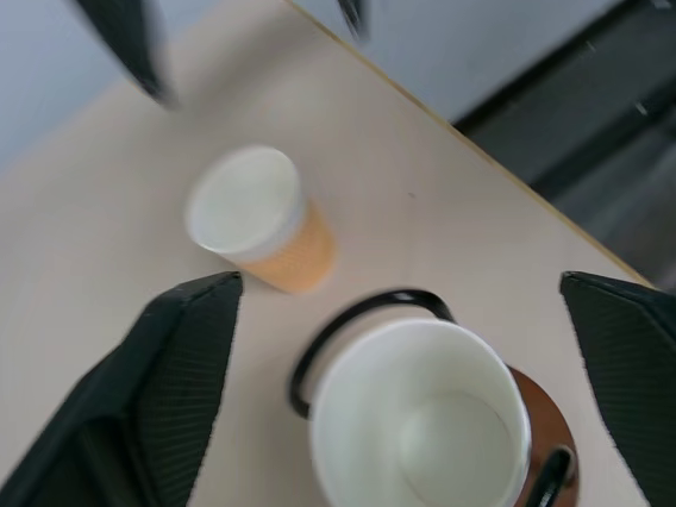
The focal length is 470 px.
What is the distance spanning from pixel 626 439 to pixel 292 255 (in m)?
0.22

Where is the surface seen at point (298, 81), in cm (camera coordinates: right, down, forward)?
(-3.6, -15.8, 43.0)

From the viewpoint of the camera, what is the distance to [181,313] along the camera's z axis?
7.4cm

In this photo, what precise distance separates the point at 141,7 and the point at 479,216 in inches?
9.47

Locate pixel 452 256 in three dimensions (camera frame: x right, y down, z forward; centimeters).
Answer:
(7.3, 0.2, 29.6)

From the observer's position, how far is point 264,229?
0.26 metres

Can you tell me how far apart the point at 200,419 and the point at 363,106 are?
34.3 centimetres

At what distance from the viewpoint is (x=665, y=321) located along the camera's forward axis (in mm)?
69

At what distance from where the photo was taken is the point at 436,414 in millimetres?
245

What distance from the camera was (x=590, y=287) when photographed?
0.09 m

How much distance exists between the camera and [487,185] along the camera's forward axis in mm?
310

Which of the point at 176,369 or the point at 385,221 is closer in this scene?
the point at 176,369

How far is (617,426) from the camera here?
0.08 meters

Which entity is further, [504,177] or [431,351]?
[504,177]

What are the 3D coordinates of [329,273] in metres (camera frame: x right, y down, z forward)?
(-0.006, 0.014, 0.324)

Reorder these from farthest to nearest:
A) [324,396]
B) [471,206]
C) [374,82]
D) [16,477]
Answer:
1. [374,82]
2. [471,206]
3. [324,396]
4. [16,477]

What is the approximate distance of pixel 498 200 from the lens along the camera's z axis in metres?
0.30

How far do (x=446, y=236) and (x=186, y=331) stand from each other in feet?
0.82

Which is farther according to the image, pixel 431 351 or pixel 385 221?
pixel 385 221

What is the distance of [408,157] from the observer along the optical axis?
0.34 meters

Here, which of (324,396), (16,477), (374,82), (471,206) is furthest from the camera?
(374,82)

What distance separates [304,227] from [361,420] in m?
0.12

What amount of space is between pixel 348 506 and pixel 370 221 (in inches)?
7.66
